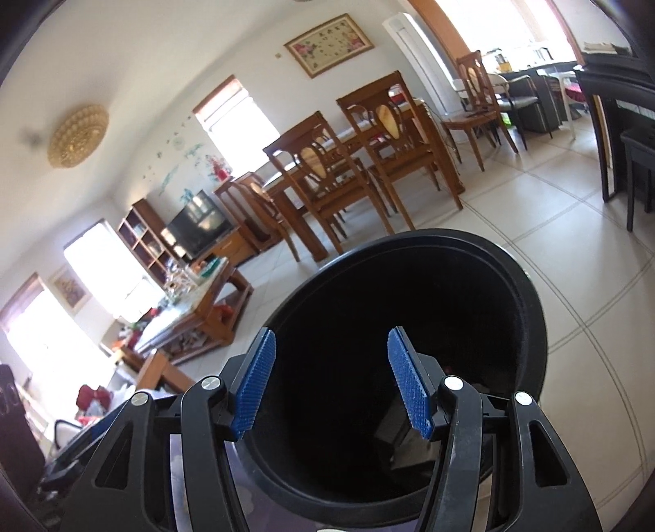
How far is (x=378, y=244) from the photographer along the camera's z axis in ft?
0.91

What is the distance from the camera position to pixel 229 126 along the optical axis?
2980mm

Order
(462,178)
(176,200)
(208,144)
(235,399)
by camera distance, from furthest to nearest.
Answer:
(176,200), (208,144), (462,178), (235,399)

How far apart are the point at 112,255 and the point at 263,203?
3411 mm

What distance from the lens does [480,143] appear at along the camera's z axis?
218.5 centimetres

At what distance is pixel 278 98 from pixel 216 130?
1027 mm

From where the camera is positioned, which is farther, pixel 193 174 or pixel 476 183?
pixel 193 174

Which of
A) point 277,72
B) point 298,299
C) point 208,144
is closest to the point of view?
point 298,299

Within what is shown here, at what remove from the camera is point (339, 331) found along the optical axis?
31.0 cm

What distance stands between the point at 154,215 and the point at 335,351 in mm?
4634

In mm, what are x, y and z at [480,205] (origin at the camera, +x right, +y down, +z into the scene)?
(1027, -466, 1454)

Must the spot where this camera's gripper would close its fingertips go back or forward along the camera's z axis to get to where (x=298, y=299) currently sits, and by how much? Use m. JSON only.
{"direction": "forward", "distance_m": 0.174}

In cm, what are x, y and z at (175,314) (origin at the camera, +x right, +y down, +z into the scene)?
(-137.2, 36.6, 195.7)

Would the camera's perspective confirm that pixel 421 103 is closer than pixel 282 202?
Yes

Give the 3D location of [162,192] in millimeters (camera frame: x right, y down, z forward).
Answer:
(-2802, -1370, 3461)

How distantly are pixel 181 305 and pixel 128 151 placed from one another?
3.06m

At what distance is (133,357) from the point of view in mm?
2317

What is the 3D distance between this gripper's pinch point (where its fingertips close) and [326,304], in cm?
17.8

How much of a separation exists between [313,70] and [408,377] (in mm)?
3625

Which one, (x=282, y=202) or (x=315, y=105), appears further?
(x=315, y=105)

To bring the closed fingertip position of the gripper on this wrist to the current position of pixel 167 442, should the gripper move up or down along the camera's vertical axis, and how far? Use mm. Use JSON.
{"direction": "down", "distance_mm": 20}

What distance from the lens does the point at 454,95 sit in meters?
2.20

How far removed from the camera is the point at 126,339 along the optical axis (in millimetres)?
2540

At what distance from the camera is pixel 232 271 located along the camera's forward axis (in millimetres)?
2393

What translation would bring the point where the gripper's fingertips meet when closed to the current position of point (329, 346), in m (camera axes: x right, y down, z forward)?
(0.000, 0.054, 0.177)

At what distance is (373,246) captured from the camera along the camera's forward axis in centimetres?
28.1

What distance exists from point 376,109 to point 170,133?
135.17 inches
